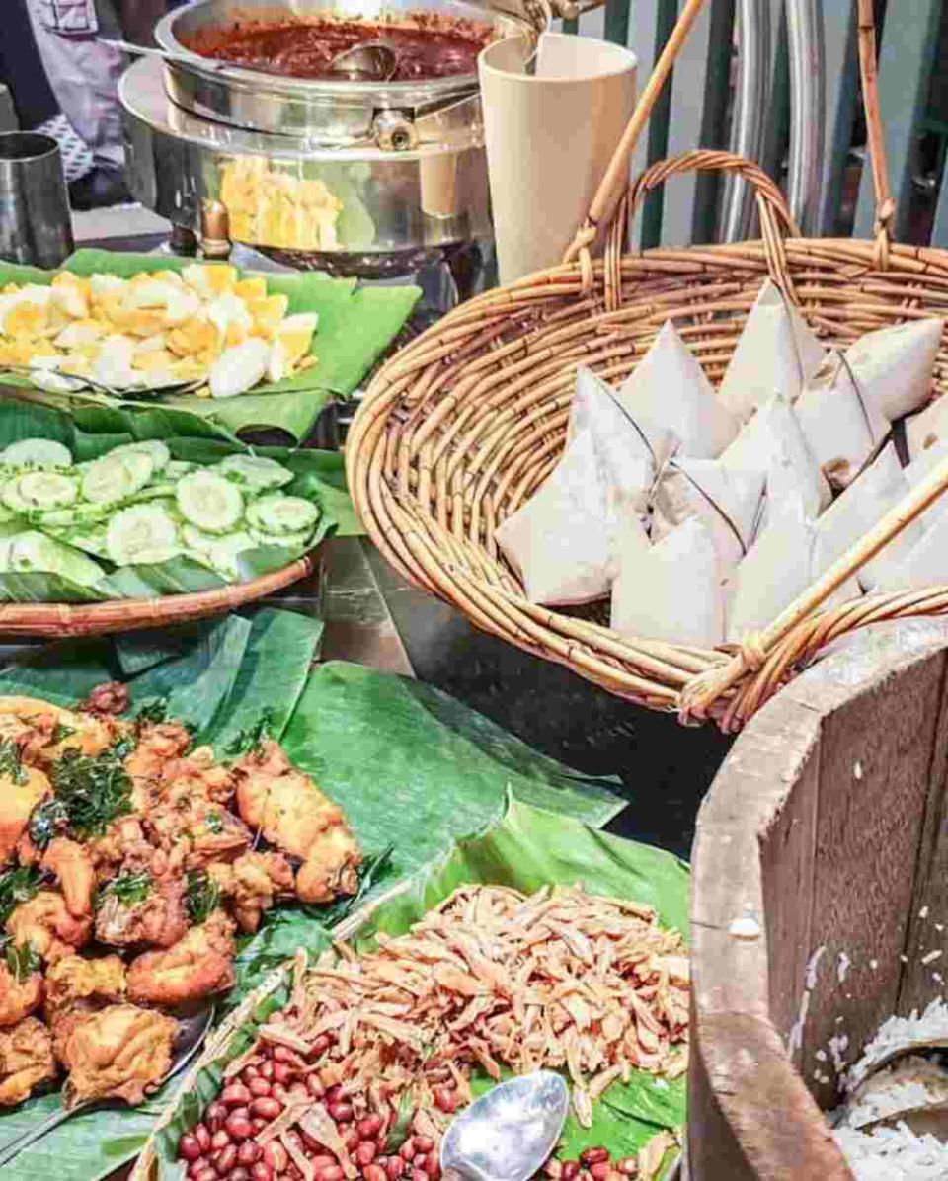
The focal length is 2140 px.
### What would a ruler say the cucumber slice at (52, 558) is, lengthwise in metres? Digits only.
0.06

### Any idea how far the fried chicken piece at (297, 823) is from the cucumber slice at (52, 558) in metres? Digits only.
0.29

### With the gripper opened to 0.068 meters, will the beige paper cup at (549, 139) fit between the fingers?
No.

